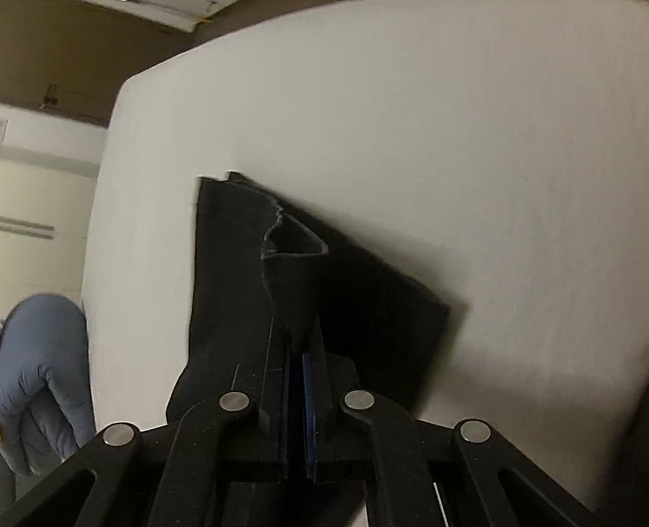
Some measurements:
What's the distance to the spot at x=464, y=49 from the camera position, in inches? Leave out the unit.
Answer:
6.3
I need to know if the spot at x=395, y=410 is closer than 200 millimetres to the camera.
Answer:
yes
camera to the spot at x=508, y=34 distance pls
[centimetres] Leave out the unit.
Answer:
14.1
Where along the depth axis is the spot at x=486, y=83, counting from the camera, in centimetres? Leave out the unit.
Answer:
15.2
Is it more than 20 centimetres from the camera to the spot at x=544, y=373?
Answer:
no
